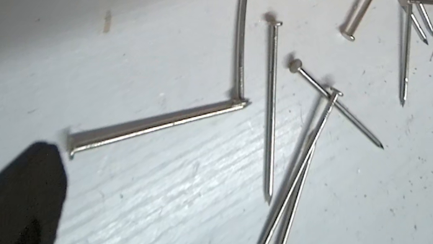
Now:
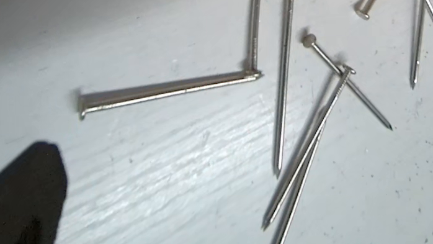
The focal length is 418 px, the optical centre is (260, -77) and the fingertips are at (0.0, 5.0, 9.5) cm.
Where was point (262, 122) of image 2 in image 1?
[251, 149]
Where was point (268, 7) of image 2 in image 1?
[253, 35]
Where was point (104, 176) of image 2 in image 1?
[95, 212]
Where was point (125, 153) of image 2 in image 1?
[115, 189]
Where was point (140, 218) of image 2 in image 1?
out of view
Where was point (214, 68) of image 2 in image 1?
[202, 99]
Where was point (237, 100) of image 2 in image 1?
[225, 129]
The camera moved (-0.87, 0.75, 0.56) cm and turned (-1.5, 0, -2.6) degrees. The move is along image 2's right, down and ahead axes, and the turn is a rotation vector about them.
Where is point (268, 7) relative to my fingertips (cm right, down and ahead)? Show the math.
Match in image 1: (253, 35)
Lens distortion: small
Without the rotation = (253, 35) rotated by (1.5, 0, 2.6) degrees = (248, 23)
Parallax in x = 248 − 268 = -20 px
Pixels from centre = 248 − 260 = -12 px
Depth = (focal length × move right − pixels from centre × move ahead) / parallax = (418 × (-0.87) − (-12) × 0.56) / (-20) = (-363.66 − (-6.72)) / (-20) = -356.94 / (-20) = 17.8 cm
Right of the camera ≈ 0.4 cm
Down from the camera ≈ 3.3 cm
Offset = (right, down, depth) − fingertips = (0.4, 3.3, 17.8) − (0.0, 5.0, 9.5) = (0.4, -1.7, 8.3) cm
Between the fingers? no
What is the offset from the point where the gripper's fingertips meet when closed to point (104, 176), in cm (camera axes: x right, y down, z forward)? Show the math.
Match in image 1: (95, 212)
Lens distortion: small
Without the rotation = (95, 212) rotated by (1.5, 0, 2.6) degrees = (85, 189)
Parallax in x = 85 − 104 = -19 px
Pixels from centre = 85 − 260 = -175 px
Depth = (focal length × move right − pixels from centre × move ahead) / parallax = (418 × (-0.87) − (-175) × 0.56) / (-19) = (-363.66 − (-98)) / (-19) = -265.66 / (-19) = 14.0 cm
Right of the camera ≈ -5.2 cm
Down from the camera ≈ 7.9 cm
Offset = (right, down, depth) − fingertips = (-5.2, 7.9, 14.0) − (0.0, 5.0, 9.5) = (-5.2, 2.9, 4.5) cm
Between the fingers? no
